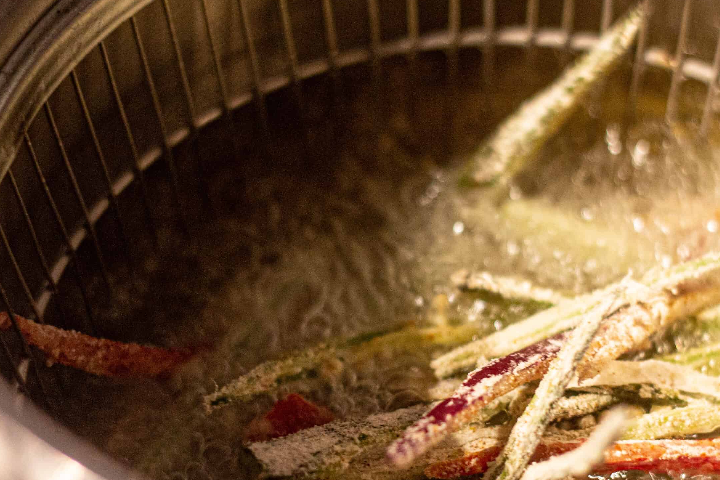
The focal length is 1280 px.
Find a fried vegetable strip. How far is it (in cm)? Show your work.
Position in the image: (364, 453)
Edge pixels: (255, 478), (614, 399)
Size in the image = sqrt((614 - 255)^2 + (478 - 399)^2) = 368 px
Actual size: about 7.5 cm
Depth = focal length * actual size / size in the image = 1280 * 7.5 / 368 = 26.1 cm
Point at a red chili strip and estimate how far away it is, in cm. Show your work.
Position in the image: (536, 368)
Edge pixels: (386, 452), (717, 291)
Size in the image = sqrt((717 - 386)^2 + (452 - 291)^2) = 368 px
Actual size: about 7.6 cm
Depth = focal length * actual size / size in the image = 1280 * 7.6 / 368 = 26.4 cm
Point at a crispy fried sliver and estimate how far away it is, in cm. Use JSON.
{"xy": [98, 351], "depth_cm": 28.2}
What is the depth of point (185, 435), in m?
0.275
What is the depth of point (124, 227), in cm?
31.8
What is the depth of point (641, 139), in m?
0.344
